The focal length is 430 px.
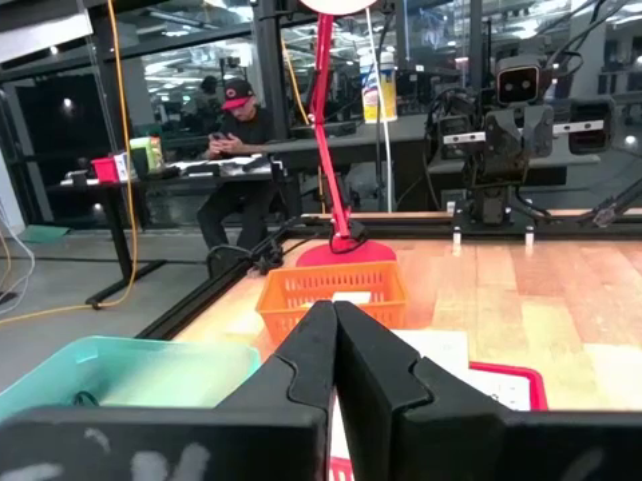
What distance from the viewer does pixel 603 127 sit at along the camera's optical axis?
1.676 ft

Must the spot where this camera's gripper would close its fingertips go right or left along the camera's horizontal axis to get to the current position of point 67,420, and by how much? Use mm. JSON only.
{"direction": "left", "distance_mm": 23}

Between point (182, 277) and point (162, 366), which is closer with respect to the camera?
point (162, 366)

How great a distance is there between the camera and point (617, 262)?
0.60 metres

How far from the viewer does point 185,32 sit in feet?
11.22

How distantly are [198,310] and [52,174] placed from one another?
451.4 centimetres

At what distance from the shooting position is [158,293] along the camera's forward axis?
2.83 metres

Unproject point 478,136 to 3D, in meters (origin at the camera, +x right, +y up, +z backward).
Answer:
(0.197, 0.130, -0.559)

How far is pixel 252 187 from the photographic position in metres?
2.64

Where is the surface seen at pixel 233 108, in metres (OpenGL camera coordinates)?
(-0.553, 0.827, -2.697)

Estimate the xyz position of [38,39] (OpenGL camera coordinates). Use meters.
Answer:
(-2.569, 1.829, -3.759)

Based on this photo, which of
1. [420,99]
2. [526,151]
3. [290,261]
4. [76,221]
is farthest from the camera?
[76,221]

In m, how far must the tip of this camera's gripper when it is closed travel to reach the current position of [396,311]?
0.33

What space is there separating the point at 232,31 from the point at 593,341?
3.48 m

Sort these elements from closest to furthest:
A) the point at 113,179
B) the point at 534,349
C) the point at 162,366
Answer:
the point at 162,366, the point at 534,349, the point at 113,179

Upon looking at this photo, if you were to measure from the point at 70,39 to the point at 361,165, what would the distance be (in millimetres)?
3664

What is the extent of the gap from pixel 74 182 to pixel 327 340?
2853 millimetres

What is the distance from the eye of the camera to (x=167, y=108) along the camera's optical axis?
143.07 inches

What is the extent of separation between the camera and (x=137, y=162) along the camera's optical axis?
2.35 m

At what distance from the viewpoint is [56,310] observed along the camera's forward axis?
8.884 ft

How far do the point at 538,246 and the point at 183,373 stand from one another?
1.850ft

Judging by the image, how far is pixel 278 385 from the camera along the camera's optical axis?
6.2 centimetres

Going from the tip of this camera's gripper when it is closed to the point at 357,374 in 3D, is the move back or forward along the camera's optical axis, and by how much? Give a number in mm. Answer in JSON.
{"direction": "back", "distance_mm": 31}

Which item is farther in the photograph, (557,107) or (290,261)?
(290,261)

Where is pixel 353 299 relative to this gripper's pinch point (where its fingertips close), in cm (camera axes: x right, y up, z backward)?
(3.5, -5.1, -41.0)

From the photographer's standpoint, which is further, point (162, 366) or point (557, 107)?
point (557, 107)

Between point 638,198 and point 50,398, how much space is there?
0.78 m
